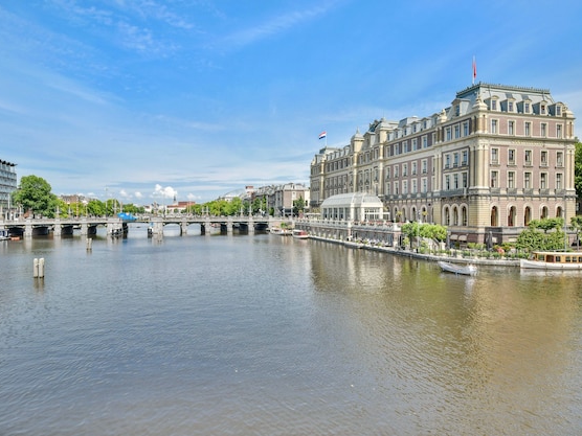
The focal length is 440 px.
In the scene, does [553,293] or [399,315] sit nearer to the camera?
[399,315]

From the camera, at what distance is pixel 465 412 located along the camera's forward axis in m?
20.3

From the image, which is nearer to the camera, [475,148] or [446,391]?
[446,391]

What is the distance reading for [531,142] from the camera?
7994 centimetres

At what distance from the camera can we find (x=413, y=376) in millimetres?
24081

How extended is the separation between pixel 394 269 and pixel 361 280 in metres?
10.5

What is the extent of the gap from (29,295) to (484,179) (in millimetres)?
70903

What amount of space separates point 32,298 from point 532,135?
3229 inches

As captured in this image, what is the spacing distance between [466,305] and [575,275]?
949 inches

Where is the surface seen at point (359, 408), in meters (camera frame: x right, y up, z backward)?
(3.24, -9.02, -20.66)

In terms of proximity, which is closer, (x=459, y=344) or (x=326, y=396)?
(x=326, y=396)

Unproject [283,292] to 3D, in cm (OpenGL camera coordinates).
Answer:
(-86, -802, -4699)

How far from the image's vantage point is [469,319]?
35.5 m

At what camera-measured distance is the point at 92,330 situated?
32448mm

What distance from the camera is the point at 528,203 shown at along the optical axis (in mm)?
79740

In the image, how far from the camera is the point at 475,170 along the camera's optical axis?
78078mm

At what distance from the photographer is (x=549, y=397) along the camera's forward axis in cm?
2153

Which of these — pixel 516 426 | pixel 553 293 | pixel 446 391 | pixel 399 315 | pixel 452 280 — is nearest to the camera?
pixel 516 426

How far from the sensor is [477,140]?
254 feet

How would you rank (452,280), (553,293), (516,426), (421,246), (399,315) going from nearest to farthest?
(516,426)
(399,315)
(553,293)
(452,280)
(421,246)

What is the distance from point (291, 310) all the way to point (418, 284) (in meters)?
18.2

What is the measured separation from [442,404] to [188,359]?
14.7m

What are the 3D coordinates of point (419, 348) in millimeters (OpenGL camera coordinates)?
(8352, -8535, -28503)
